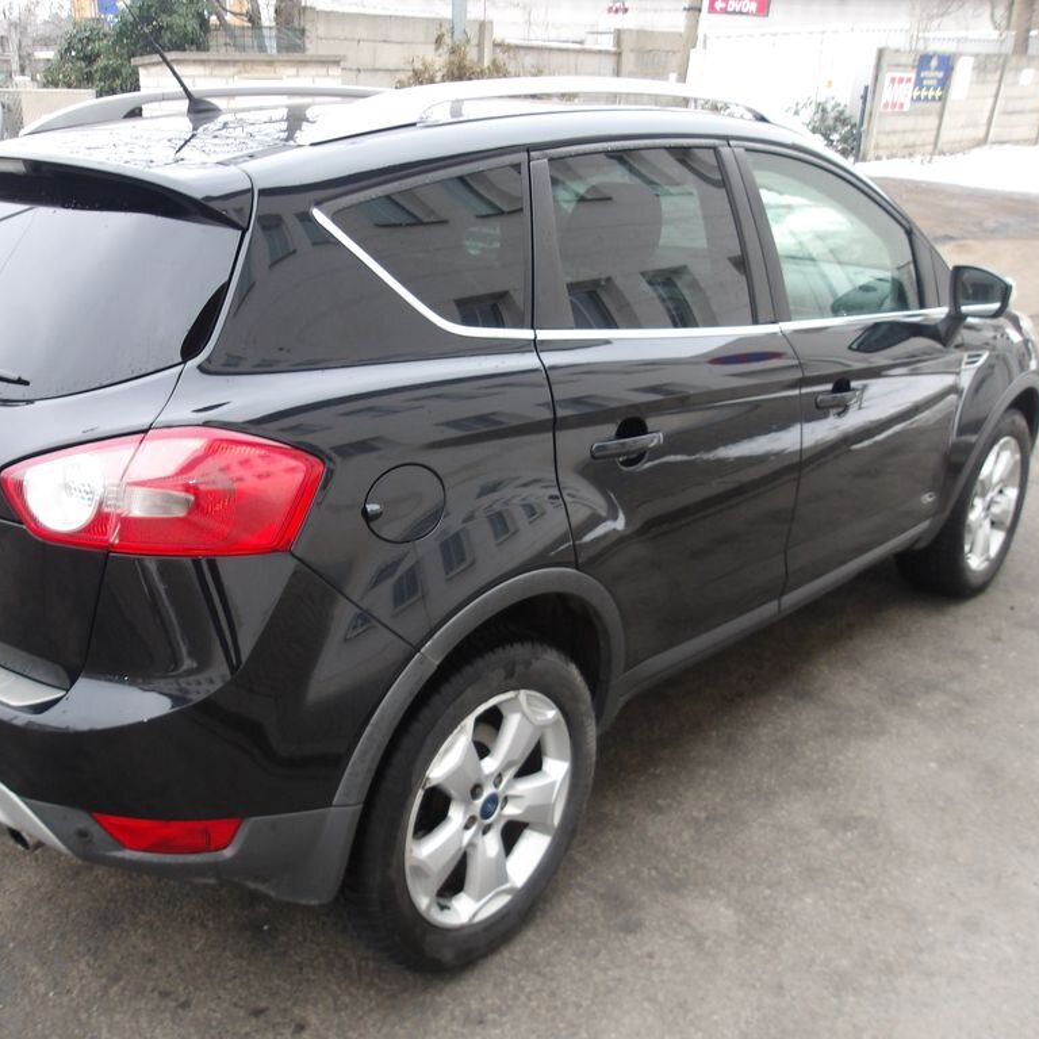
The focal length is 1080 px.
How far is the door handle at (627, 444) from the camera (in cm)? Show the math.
Edge pixels: (590, 454), (663, 442)
Actual span ≈ 14.2 cm
Span in the image = √((663 − 590)² + (454 − 442)²) = 74 px
Distance from the camera = focal length × actual span ÷ span in the image = 1080 × 14.2 ÷ 74 = 207.2 cm
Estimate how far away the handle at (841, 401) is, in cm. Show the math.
Edge pixels: (815, 404), (861, 398)
Actual span ≈ 11.8 cm
Span in the image = √((861 − 815)² + (404 − 398)²) = 46 px
Distance from the camera = focal length × actual span ÷ span in the image = 1080 × 11.8 ÷ 46 = 277.0 cm
